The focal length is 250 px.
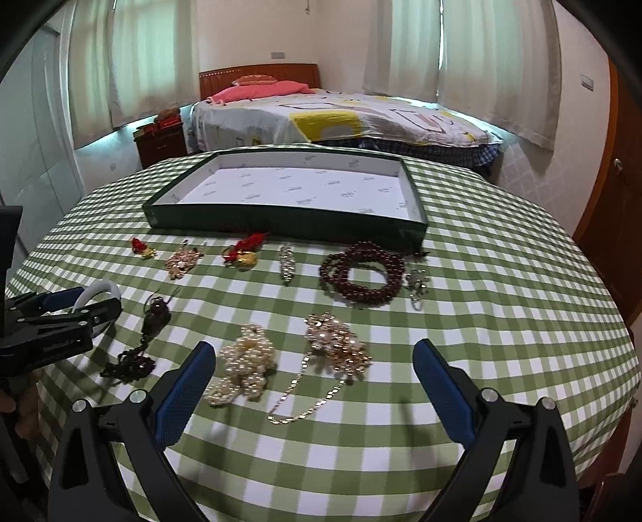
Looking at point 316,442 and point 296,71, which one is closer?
point 316,442

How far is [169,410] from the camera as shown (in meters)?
0.063

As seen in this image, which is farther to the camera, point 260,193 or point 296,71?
point 296,71

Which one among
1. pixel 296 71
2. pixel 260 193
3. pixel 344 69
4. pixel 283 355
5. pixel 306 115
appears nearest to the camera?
pixel 283 355

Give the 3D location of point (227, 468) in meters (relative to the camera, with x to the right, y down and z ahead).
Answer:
(-0.047, 0.105, 0.098)

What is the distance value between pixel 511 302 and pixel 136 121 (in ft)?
9.077

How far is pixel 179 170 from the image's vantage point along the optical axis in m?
0.443

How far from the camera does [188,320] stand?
17.1cm

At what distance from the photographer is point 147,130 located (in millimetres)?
1469

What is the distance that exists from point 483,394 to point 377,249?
0.544 ft

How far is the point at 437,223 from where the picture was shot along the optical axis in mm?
271

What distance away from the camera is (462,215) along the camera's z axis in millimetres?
289

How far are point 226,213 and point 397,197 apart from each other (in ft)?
0.728

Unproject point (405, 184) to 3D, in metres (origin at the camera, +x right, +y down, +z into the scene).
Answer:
(0.129, -0.128, 0.307)

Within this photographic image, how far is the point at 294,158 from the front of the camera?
0.382 meters

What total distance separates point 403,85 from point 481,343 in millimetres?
2051

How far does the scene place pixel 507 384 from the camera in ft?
0.403

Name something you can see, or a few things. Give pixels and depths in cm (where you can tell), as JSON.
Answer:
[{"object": "chain", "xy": [337, 345]}, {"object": "green tray", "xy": [281, 227], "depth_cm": 23.6}, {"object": "dark red bead bracelet", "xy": [361, 273]}]
